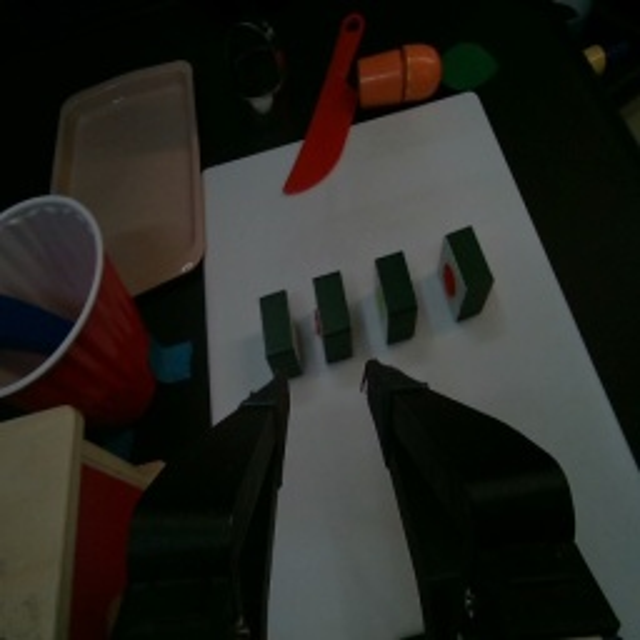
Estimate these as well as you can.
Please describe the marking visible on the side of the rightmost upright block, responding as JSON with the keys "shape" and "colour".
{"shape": "round", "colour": "red"}
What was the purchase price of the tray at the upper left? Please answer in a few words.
The photo cannot tell.
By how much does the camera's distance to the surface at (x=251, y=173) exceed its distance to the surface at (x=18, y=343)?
115 millimetres
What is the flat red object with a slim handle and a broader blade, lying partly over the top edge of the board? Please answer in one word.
Knife
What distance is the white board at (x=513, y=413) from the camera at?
220 millimetres
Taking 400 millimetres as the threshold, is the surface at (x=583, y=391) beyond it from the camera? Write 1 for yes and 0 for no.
0
